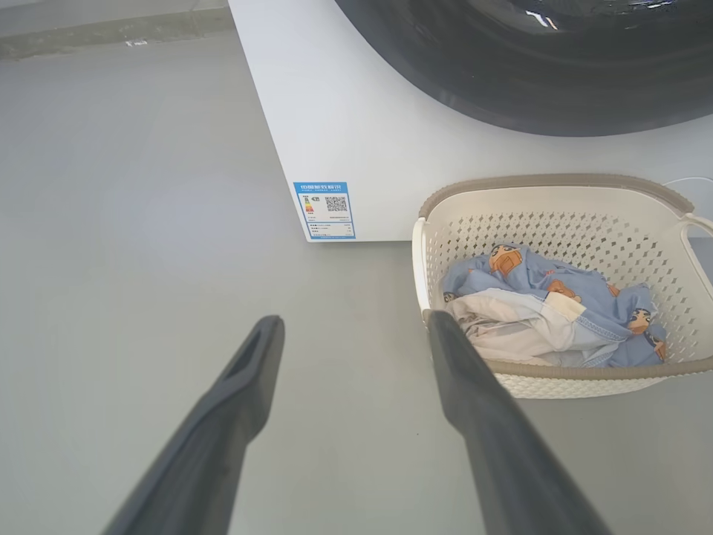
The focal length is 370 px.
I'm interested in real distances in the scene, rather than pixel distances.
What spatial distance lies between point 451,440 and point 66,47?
1.353 m

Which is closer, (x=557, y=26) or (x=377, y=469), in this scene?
(x=557, y=26)

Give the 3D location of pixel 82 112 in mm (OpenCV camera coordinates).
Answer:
(-636, -359, 839)

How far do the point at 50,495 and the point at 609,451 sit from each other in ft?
1.915

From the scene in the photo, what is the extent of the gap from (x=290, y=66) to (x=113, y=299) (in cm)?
41.9

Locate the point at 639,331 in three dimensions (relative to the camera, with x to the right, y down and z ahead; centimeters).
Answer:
(26.4, 6.1, 33.6)

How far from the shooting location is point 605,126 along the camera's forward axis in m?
0.296

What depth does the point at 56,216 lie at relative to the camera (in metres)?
0.641

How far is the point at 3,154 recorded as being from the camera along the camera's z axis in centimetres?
77.1

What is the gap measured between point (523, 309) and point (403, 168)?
0.195 metres

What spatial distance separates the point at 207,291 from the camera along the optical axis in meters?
0.518

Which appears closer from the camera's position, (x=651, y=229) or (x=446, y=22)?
(x=446, y=22)

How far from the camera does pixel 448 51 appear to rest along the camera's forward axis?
0.268 metres

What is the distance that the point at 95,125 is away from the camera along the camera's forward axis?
799 millimetres

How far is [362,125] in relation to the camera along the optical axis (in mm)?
364

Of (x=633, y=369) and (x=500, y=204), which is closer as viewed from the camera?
(x=633, y=369)

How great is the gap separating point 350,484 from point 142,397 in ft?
0.872

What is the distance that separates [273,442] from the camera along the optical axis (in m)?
0.400

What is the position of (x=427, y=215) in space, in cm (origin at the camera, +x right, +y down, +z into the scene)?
(7.4, -5.4, 38.6)

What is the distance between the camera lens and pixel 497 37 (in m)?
0.261

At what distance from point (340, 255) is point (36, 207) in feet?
1.901

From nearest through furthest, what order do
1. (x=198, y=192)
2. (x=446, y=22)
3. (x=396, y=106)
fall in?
1. (x=446, y=22)
2. (x=396, y=106)
3. (x=198, y=192)

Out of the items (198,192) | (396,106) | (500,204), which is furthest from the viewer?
(198,192)
